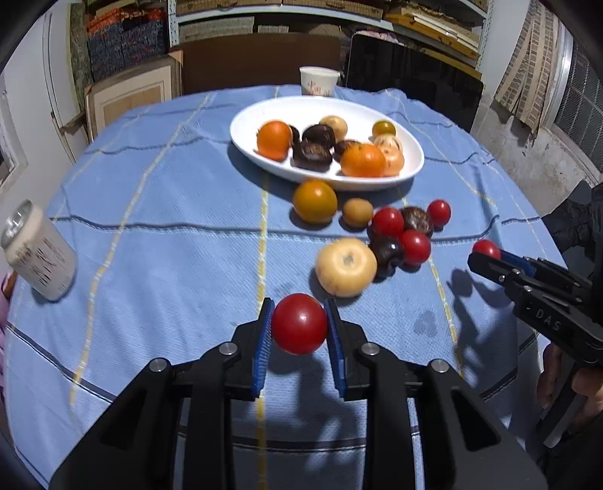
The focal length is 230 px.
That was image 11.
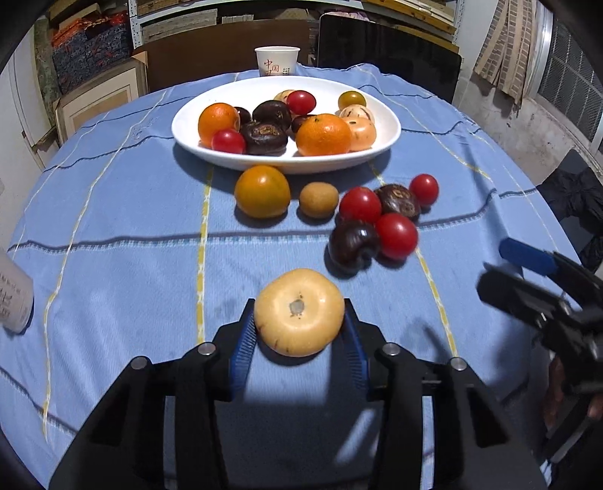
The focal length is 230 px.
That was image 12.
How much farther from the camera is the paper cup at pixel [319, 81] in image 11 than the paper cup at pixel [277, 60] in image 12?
51 mm
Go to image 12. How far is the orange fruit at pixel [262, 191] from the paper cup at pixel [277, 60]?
281 mm
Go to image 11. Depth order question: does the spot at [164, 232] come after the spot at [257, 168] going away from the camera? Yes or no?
no
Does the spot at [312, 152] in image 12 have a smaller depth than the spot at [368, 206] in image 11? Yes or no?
yes
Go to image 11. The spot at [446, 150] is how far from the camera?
352 mm
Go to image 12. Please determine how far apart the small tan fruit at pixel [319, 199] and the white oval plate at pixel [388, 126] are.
155 mm
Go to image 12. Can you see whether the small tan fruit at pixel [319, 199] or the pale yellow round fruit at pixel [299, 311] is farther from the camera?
the small tan fruit
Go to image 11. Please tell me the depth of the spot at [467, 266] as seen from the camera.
196 mm
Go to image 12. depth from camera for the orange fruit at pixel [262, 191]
143 mm
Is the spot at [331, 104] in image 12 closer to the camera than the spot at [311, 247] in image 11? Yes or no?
no
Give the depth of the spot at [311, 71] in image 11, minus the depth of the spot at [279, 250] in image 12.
184 mm
